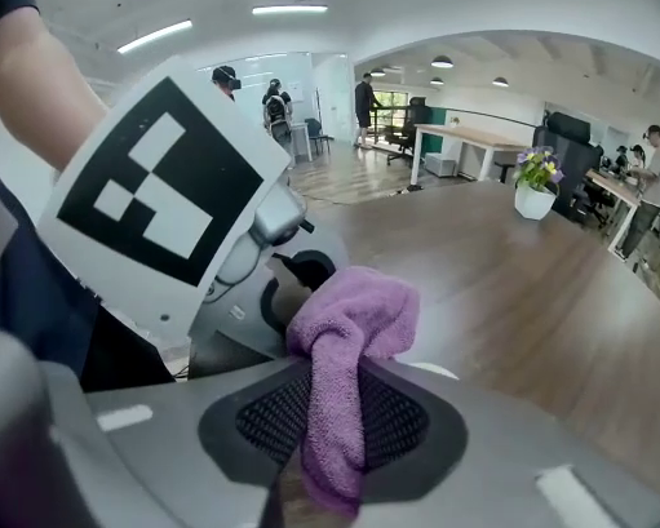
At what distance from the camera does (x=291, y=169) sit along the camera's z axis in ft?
11.309

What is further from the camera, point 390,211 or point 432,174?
point 432,174

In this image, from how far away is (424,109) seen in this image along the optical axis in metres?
2.367

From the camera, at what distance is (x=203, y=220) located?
70 millimetres

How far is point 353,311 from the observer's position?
0.105m

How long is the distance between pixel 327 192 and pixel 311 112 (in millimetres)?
3025

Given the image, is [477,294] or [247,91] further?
[247,91]

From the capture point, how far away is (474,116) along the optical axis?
1735mm

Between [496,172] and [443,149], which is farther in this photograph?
[443,149]

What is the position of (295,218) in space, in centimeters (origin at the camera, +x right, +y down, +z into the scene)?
(-1.7, -2.2, 9.2)

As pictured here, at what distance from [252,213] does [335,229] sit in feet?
0.856

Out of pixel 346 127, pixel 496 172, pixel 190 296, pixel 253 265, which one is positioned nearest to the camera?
pixel 190 296

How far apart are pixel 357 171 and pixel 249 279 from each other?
3.306 metres

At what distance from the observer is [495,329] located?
162 mm

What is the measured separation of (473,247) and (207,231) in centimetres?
33.4

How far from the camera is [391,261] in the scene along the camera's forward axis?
0.258 meters

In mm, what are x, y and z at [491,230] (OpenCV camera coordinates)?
(294, -61, 289)

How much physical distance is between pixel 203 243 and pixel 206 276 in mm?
14

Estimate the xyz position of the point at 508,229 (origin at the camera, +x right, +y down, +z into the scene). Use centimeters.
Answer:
(33.8, -6.6, 28.6)

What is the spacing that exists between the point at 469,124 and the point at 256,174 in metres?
3.104

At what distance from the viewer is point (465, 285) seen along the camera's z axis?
0.211 m

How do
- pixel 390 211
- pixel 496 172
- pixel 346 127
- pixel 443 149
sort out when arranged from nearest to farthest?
pixel 390 211, pixel 496 172, pixel 443 149, pixel 346 127

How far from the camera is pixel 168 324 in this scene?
7.2cm
